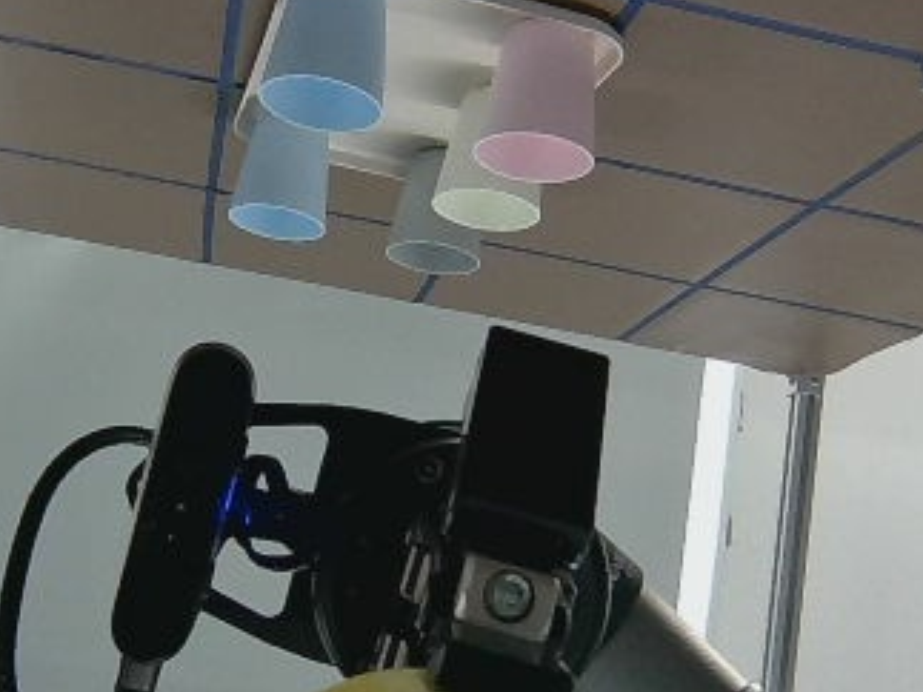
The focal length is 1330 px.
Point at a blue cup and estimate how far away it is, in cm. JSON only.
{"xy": [327, 67], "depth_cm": 78.0}
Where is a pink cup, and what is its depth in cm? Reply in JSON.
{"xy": [544, 110], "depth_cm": 81.3}
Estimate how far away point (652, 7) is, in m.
0.806
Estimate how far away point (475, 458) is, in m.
0.262
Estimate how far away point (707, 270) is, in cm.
125.0
